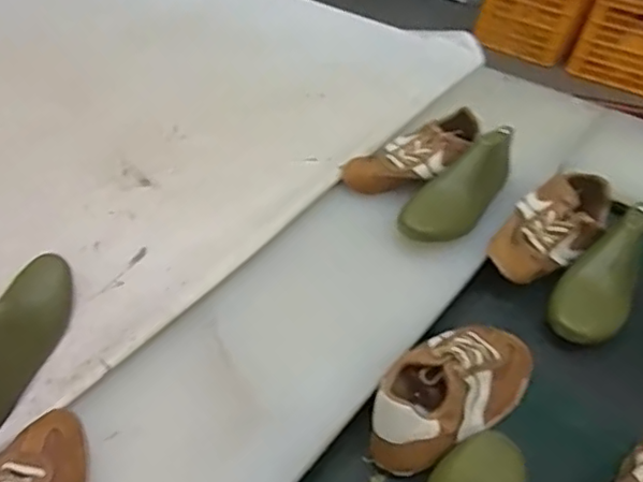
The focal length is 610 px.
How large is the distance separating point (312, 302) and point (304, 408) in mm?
149

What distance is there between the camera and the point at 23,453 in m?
0.539

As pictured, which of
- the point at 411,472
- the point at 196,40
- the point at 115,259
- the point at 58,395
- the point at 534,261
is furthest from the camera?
the point at 196,40

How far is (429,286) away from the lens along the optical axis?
86.0 centimetres

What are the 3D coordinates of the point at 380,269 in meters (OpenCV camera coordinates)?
(0.071, 0.038, 0.853)

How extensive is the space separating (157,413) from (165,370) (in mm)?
52

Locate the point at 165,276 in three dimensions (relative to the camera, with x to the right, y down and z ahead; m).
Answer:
(-0.210, 0.048, 0.791)

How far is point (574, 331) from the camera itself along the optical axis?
869 millimetres

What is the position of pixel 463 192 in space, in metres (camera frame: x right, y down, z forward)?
(0.192, -0.071, 0.937)

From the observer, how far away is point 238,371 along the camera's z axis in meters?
0.695

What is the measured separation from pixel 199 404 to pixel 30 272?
0.903ft

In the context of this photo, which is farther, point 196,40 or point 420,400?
point 196,40

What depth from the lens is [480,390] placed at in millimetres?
771

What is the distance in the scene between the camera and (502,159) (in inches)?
38.91

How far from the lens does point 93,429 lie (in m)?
0.618

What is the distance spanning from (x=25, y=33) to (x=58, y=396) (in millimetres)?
762

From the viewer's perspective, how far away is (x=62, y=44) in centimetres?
111.0

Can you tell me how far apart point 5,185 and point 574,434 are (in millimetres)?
839

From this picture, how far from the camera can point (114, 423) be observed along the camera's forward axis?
628 mm

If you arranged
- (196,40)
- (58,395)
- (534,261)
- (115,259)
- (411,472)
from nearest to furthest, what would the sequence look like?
(58,395) → (411,472) → (115,259) → (534,261) → (196,40)

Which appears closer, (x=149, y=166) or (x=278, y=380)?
(x=278, y=380)

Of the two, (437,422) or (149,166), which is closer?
(437,422)

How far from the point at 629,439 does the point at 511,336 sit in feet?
0.517
